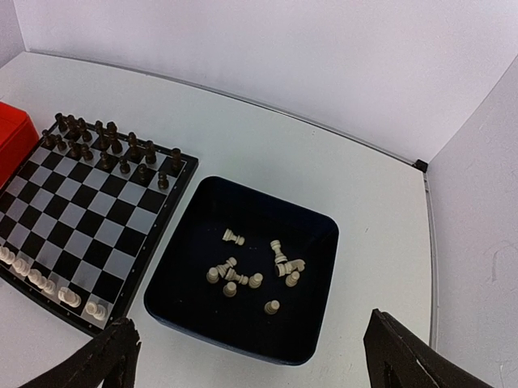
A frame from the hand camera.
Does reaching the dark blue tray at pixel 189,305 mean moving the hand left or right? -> left
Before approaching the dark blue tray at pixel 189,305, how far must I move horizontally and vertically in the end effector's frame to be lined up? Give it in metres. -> 0.072 metres left; 0.164 metres down
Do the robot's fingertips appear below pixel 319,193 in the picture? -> yep
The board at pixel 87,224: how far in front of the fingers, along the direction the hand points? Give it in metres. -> 0.208 metres
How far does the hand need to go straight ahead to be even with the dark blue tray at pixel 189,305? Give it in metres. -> 0.155 metres
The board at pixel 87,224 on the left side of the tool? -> yep
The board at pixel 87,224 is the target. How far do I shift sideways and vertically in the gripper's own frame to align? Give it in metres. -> 0.213 metres left; 0.088 metres down
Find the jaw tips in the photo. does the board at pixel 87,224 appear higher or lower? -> higher
